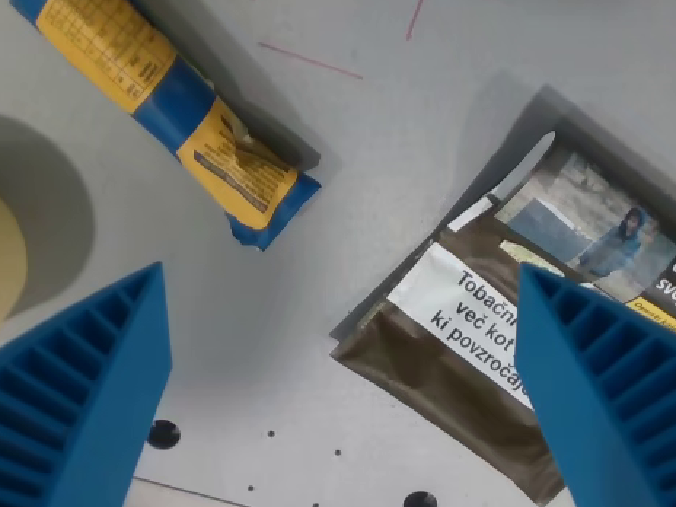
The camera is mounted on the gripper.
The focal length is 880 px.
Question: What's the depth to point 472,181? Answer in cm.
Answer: roughly 39.1 centimetres

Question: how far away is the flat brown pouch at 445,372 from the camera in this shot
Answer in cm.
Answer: roughly 41.6 centimetres

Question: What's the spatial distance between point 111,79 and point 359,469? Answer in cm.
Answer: roughly 23.2 centimetres

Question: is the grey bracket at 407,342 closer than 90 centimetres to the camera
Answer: The camera can't see the grey bracket from here.

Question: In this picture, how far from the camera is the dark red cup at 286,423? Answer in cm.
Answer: I don't see a dark red cup.

